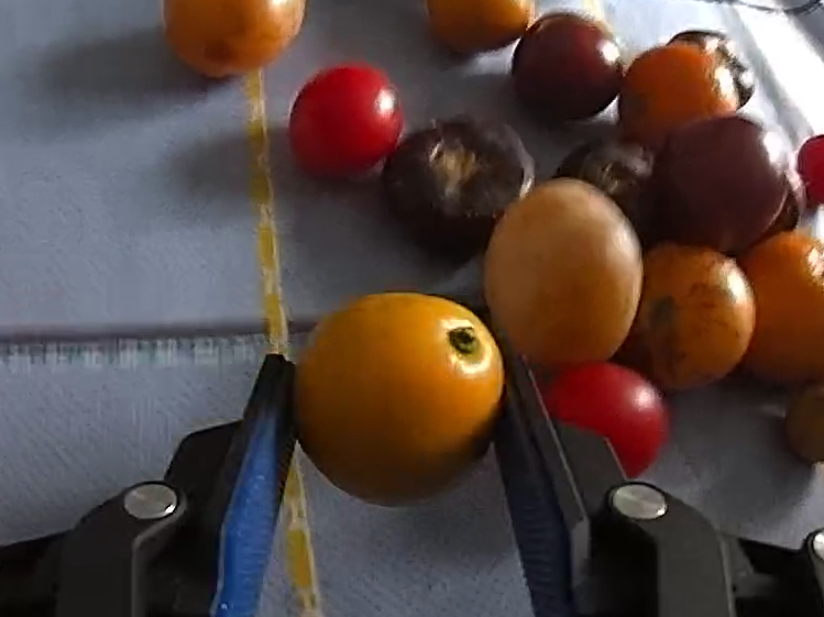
1. For a person standing where the camera is and facing the same way, which hand, left or right, is farther from the orange at (233, 8)?
right
2. If a level laser beam moves upward across the image from its bottom, which of the small red tomato at (343, 112) or the orange at (233, 8) does it cross first?
the small red tomato
3. Would taping a card over the left half of the image leave the orange at (233, 8) mostly uncovered?
no
